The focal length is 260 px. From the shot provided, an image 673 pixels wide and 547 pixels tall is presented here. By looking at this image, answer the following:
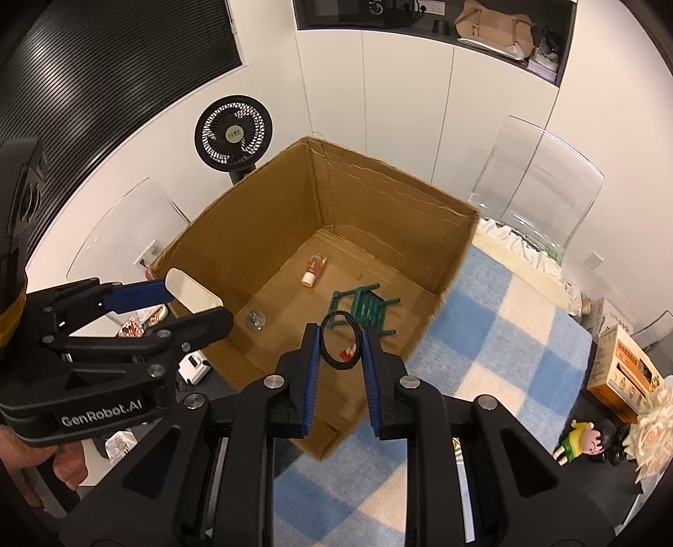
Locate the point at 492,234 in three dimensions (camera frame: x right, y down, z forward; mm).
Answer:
(562, -115, 818)

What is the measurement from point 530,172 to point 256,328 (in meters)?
1.14

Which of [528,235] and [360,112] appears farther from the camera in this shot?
[360,112]

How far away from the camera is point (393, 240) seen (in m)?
0.42

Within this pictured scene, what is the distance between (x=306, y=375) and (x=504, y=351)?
432 mm

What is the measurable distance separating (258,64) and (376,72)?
1.939 feet

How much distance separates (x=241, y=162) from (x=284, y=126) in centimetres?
88.3

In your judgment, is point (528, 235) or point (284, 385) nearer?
point (284, 385)

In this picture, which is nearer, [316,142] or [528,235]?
[316,142]

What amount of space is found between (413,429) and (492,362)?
0.40 metres

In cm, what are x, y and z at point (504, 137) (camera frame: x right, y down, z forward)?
(56.2, -43.2, 65.7)

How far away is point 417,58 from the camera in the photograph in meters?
0.78

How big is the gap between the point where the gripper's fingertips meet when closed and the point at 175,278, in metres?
0.12

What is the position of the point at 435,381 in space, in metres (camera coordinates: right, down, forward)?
(0.156, 0.183, 0.360)

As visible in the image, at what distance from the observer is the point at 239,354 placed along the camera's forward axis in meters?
0.37

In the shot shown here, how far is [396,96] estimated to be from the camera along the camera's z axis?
3.290 feet

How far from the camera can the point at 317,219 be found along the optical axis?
0.50m

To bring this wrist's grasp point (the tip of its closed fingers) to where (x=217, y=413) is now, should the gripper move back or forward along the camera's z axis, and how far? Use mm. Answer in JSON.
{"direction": "back", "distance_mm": 66}

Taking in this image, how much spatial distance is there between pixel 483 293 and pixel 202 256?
46.8 cm

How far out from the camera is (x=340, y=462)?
31.1 cm

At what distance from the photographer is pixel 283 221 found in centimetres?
42.0

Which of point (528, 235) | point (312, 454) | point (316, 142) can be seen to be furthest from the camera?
point (528, 235)

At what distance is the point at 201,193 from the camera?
121.8 cm

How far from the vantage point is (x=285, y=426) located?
0.06 m

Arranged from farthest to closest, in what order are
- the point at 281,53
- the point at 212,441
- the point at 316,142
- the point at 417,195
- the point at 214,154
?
the point at 281,53, the point at 214,154, the point at 316,142, the point at 417,195, the point at 212,441

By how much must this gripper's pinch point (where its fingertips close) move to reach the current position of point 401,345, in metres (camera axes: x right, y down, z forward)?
(0.099, 0.087, 0.255)

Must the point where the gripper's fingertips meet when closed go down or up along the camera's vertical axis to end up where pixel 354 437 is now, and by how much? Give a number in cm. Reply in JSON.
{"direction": "down", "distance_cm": 22.2}
